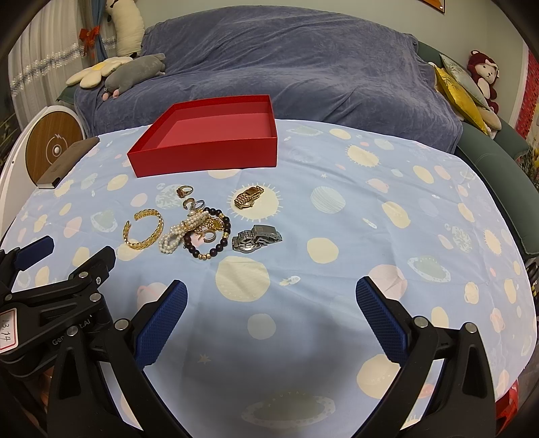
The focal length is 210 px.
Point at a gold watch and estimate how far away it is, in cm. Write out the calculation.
Location: (248, 197)
Edge pixels: (235, 207), (263, 188)
Apparent size = √((263 − 235)² + (207 − 188)²) = 34 px
Real size ≈ 4.5 cm
Depth = focal length × real size / apparent size = 210 × 4.5 / 34 = 27.8 cm
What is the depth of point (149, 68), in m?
0.864
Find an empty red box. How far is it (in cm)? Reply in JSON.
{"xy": [205, 155], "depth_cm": 28.2}
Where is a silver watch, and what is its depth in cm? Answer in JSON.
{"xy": [258, 238], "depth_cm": 22.4}
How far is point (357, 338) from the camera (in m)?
0.151
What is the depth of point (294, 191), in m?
0.275
